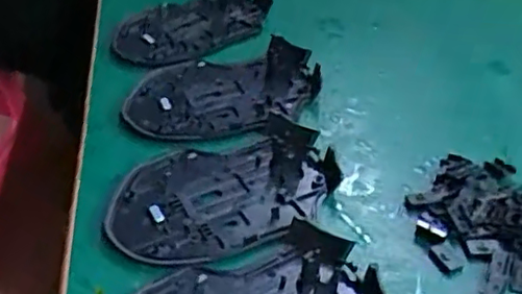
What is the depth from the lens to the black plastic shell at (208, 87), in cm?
38.4
